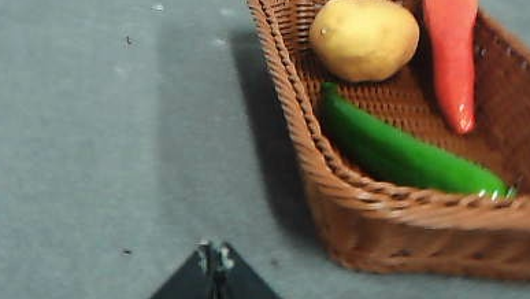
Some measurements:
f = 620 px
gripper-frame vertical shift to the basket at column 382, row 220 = 5.1 centimeters down
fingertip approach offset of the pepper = 20.3 centimeters
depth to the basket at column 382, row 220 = 25.9 centimeters
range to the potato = 42.7 centimeters
